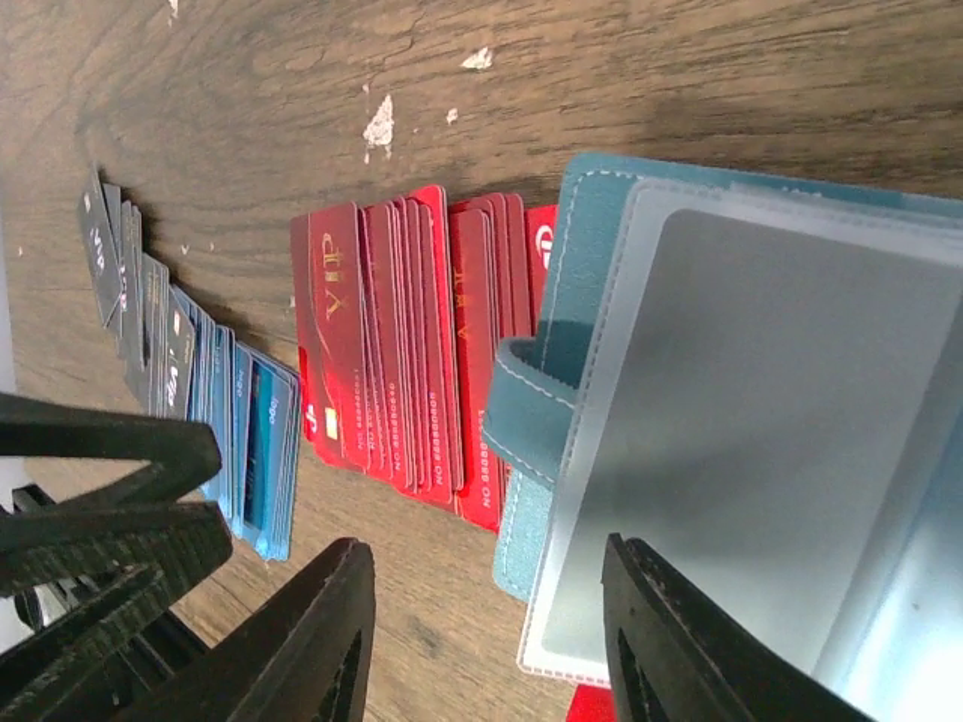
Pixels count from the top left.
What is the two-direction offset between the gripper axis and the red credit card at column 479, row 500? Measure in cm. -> 0.2 left / 3.4 down
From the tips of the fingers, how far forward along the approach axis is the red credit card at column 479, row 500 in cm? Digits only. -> 6.1
